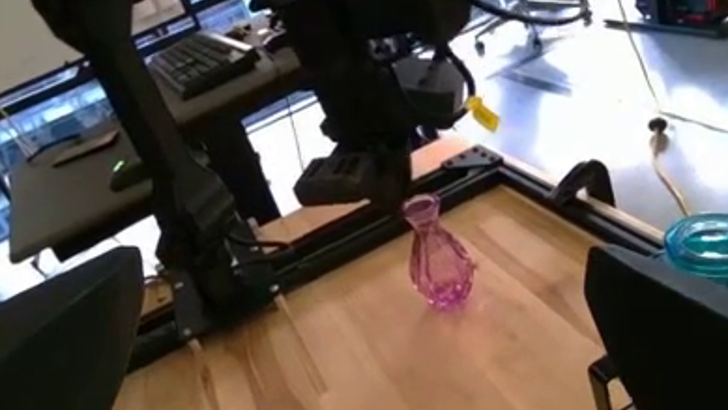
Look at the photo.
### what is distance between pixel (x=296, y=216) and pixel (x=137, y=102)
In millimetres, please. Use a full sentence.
A straight line from pixel (x=296, y=216) to pixel (x=137, y=102) would be 340 millimetres long.

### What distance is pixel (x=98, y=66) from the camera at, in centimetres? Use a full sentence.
Seen from the camera, pixel (x=98, y=66) lies at a depth of 54.7 centimetres.

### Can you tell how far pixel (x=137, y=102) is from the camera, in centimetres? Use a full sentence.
The camera is separated from pixel (x=137, y=102) by 57.1 centimetres.

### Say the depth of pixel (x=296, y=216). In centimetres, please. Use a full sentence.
Pixel (x=296, y=216) has a depth from the camera of 86.5 centimetres.

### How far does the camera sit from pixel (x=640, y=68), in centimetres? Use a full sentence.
Pixel (x=640, y=68) is at a depth of 289.5 centimetres.

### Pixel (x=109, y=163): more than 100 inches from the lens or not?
No.

